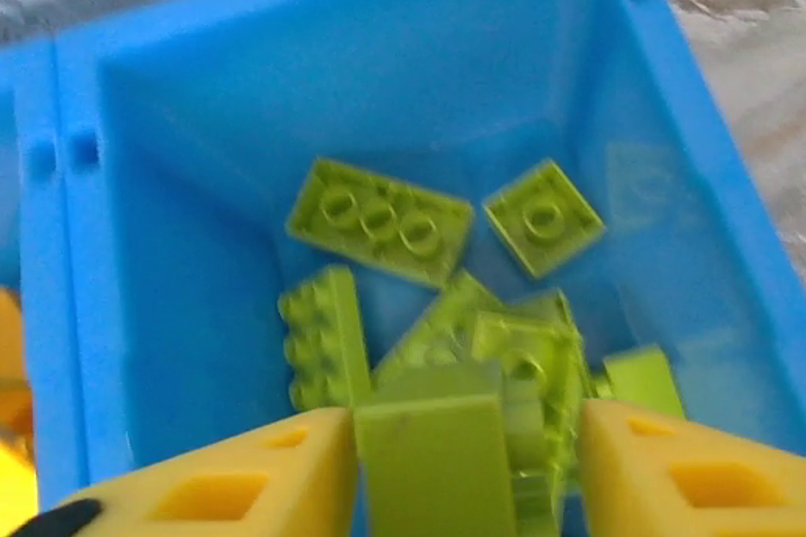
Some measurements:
### Does the green legos measure less than 0.01 m from side to side?
[1] No [2] Yes
[1] No

### What would a ruler say the green legos is, lengthwise?
[1] 0.066 m [2] 0.038 m [3] 0.204 m [4] 0.116 m
[1] 0.066 m

### The green brick is how far from the camera?
[1] 0.245 m [2] 0.047 m [3] 0.081 m [4] 0.141 m
[3] 0.081 m

### Kindly provide the distance between the green brick located at (434,481) and the green legos located at (378,220).
[1] 0.154 m [2] 0.586 m [3] 0.300 m [4] 0.079 m
[1] 0.154 m

